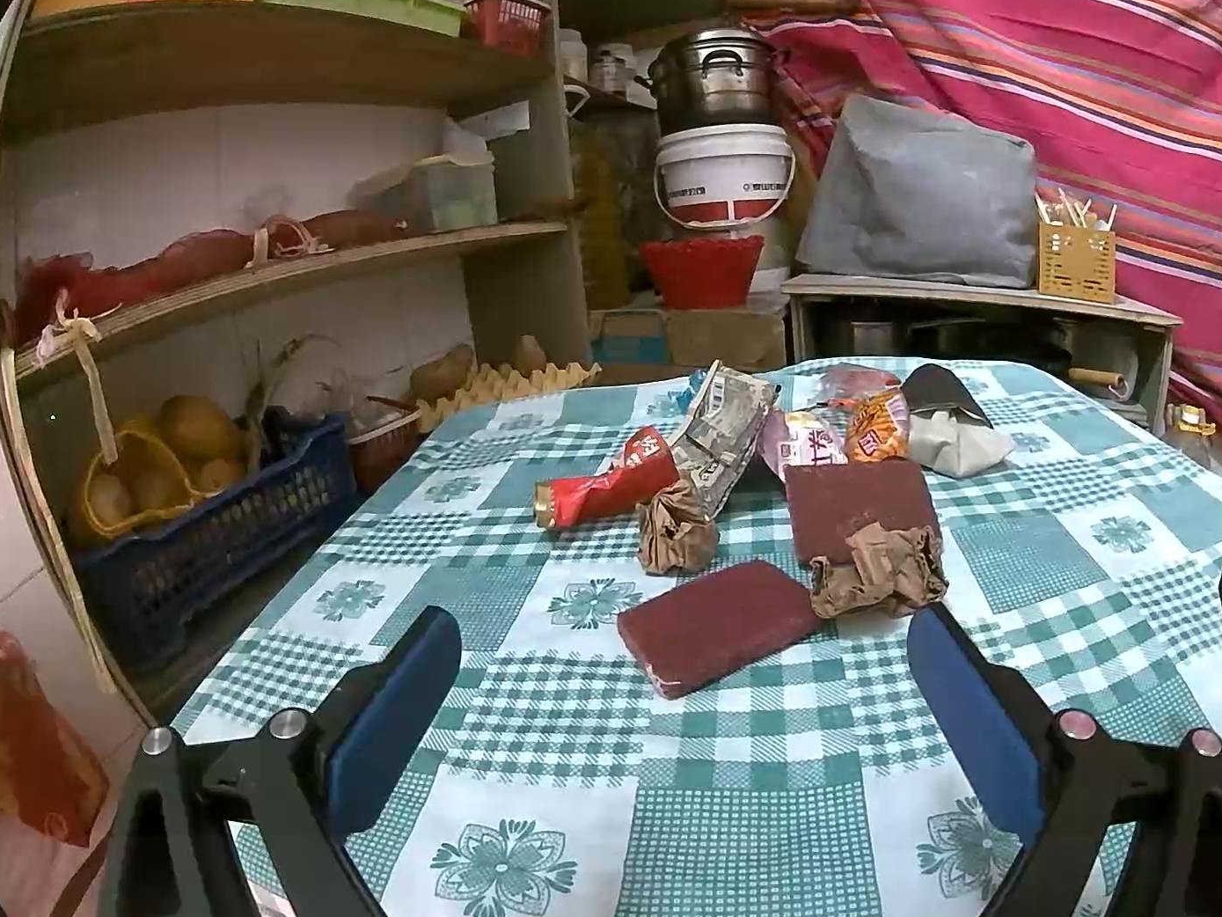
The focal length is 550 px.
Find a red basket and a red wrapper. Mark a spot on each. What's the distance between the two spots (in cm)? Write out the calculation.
Red basket: at (713, 270), depth: about 91.9 cm
Red wrapper: at (644, 468), depth: about 33.8 cm
Difference across the image: about 34.6 cm
Depth difference = 91.9 - 33.8 = 58.1 cm
Total distance = sqrt(difference across the image^2 + depth difference^2) = sqrt(34.6^2 + 58.1^2) = 67.6 cm
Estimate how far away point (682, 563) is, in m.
0.284
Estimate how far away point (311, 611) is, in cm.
26.9
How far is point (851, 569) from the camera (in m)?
0.244
